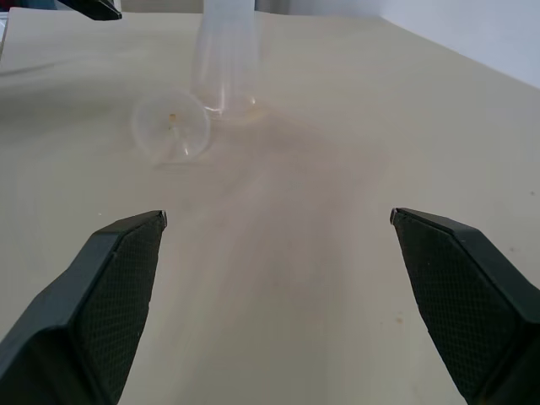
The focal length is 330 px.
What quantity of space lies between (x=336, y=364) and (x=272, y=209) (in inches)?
4.62

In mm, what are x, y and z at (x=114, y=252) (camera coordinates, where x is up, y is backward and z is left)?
(-10, -68, 31)

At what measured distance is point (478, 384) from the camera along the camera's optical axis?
0.06 metres

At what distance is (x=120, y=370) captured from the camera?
0.227 feet

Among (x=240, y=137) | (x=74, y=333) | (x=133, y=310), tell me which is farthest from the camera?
(x=240, y=137)

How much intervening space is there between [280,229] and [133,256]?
0.16 m

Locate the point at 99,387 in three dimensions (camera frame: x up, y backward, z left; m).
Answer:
(-0.035, -0.062, 0.031)

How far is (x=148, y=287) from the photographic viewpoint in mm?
87

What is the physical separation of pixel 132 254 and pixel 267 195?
18.5cm

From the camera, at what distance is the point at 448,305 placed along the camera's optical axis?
0.07 m

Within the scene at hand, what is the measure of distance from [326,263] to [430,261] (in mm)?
128

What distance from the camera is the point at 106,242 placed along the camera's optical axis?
71 millimetres

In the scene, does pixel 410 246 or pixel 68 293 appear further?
pixel 410 246

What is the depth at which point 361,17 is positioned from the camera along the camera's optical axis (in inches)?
33.43

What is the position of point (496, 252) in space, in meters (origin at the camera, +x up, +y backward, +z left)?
(-0.010, -0.068, -0.048)

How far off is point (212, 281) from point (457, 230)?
0.461 feet

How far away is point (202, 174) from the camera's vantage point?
0.874ft

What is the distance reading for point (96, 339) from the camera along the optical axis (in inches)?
2.38

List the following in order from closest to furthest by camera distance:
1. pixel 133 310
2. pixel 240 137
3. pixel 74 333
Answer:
pixel 74 333 → pixel 133 310 → pixel 240 137

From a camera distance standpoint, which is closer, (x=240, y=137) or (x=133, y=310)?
(x=133, y=310)

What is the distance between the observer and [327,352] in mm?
161
